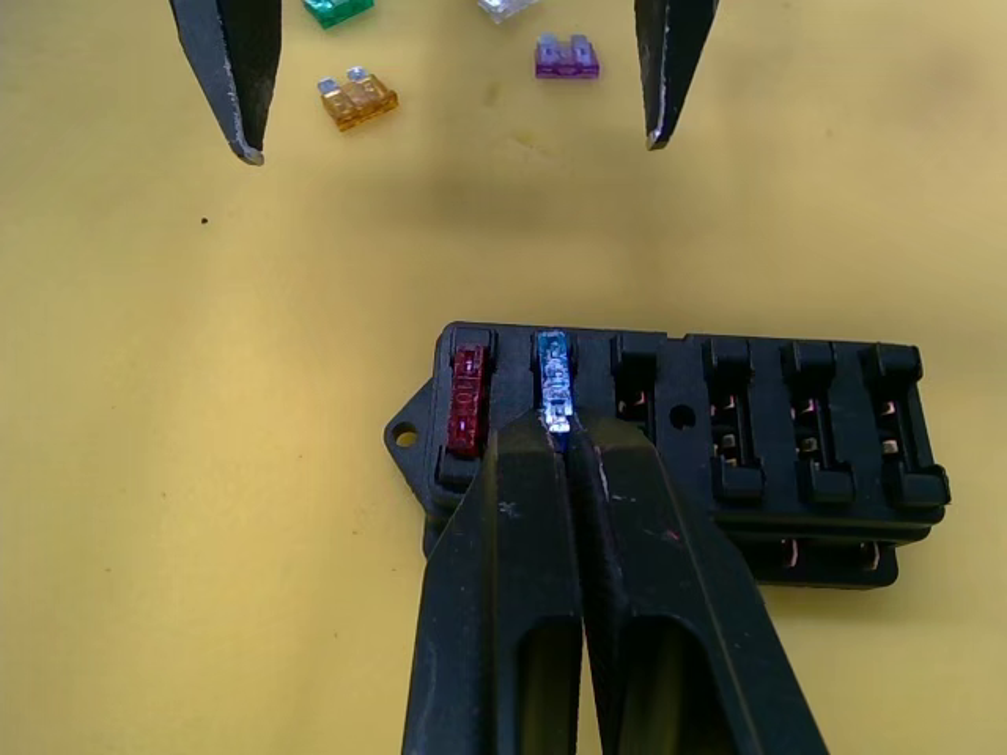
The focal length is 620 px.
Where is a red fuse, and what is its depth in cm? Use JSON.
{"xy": [468, 400], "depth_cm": 11.0}
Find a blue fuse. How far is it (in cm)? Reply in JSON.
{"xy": [551, 384], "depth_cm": 10.9}
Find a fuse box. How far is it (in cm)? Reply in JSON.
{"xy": [693, 447], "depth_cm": 11.3}
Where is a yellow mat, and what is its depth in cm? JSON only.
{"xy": [189, 471], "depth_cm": 12.4}
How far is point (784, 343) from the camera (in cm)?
12.2
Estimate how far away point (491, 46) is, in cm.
18.1
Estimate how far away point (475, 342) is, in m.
0.12
